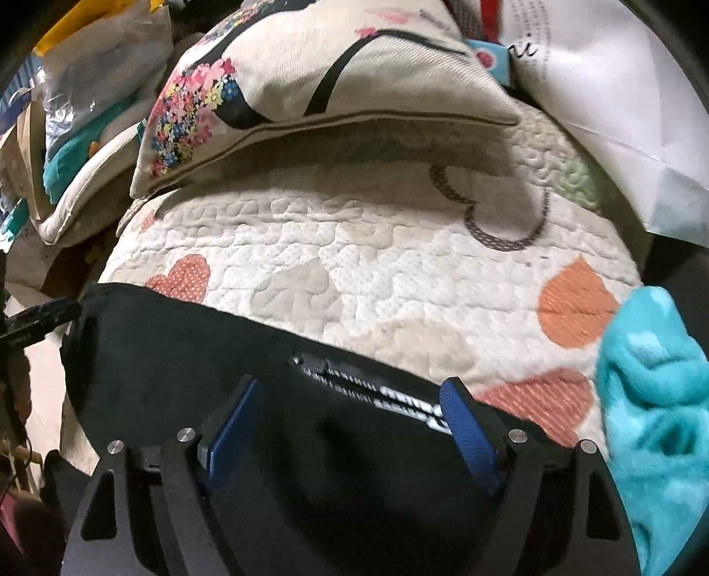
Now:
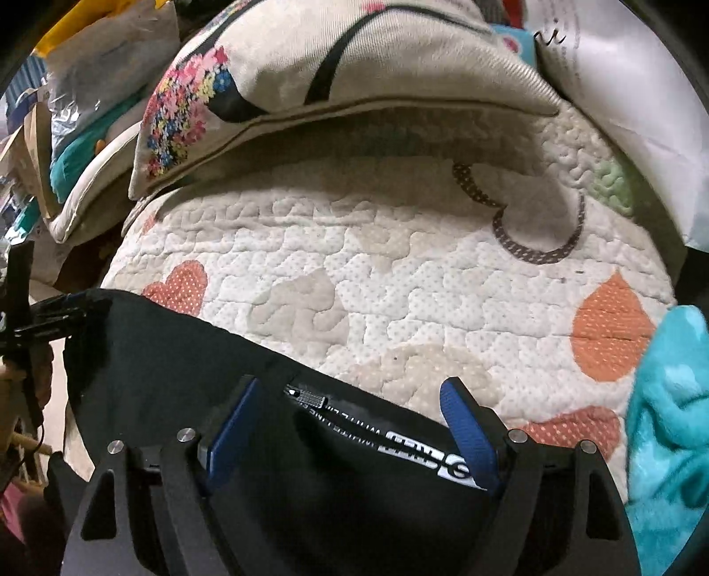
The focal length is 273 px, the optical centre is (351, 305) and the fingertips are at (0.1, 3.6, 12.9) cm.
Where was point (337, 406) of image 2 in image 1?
[337, 369]
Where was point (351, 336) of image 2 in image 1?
[344, 313]
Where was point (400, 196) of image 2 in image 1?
[383, 195]
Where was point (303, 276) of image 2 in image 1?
[300, 265]
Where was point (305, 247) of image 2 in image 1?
[301, 239]
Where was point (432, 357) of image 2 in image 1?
[415, 329]
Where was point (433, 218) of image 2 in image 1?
[412, 214]
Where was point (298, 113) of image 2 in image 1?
[298, 123]
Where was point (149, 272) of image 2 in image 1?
[150, 266]
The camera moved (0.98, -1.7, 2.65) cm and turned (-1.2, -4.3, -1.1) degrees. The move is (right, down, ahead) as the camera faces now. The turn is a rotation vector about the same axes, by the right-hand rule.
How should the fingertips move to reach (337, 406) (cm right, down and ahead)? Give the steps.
Match in image 1: (337, 369)
Lens distortion: too large to triangulate
Depth ≈ 13.1 cm
Right of the camera ≈ -0.7 cm
Down from the camera ≈ 5.1 cm
From the fingertips = (right, down, depth) - fingertips = (-0.7, 5.1, 13.1) - (0.1, 3.6, 12.9) = (-0.8, 1.5, 0.2) cm
Between the fingers? maybe
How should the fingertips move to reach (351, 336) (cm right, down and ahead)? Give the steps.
Match in image 1: (344, 313)
Lens distortion: small
Without the rotation = (344, 313) rotated by (1.2, 4.3, 1.1) degrees = (364, 307)
Parallax in y = 307 - 336 = -29 px
Pixels from centre = 307 - 305 = 2 px
Depth = (focal length * move down - pixels from centre * move ahead) / parallax = (273 * (-1.7) - 2 * 2.65) / (-29) = (-464.1 - 5.3) / (-29) = -469.4 / (-29) = 16.2 cm
Right of the camera = (x - centre x) * depth / focal length = (351 - 351) * 16.2 / 273 = 0.0 cm
Down from the camera = (y - centre y) * depth / focal length = (336 - 305) * 16.2 / 273 = 1.8 cm
From the fingertips = (right, down, depth) - fingertips = (0.0, 1.8, 16.2) - (0.1, 3.6, 12.9) = (-0.1, -1.8, 3.3) cm
Between the fingers? no
